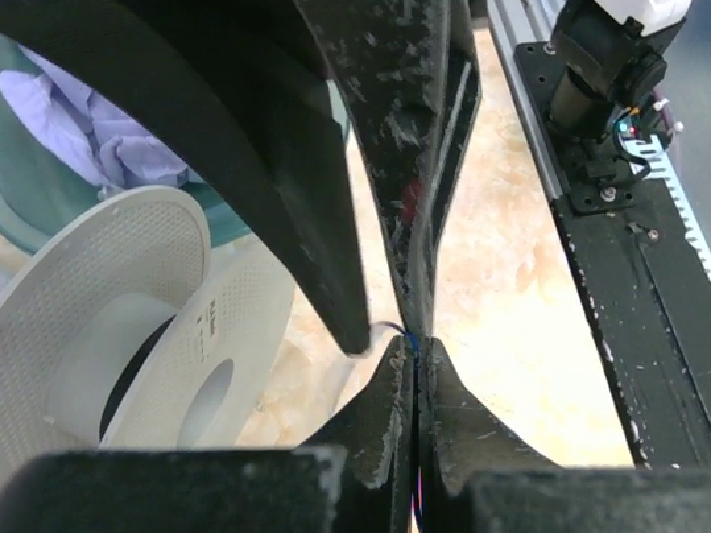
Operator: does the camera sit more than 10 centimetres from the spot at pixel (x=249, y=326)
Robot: yes
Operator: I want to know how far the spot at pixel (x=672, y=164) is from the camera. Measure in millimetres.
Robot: 520 millimetres
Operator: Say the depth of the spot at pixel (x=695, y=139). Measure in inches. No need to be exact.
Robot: 21 inches
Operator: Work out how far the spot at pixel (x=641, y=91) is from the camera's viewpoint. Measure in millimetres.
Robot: 432 millimetres
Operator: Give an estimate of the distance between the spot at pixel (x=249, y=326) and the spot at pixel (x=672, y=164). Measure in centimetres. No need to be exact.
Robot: 43 centimetres
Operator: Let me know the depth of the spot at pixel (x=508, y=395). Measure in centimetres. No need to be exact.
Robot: 42 centimetres
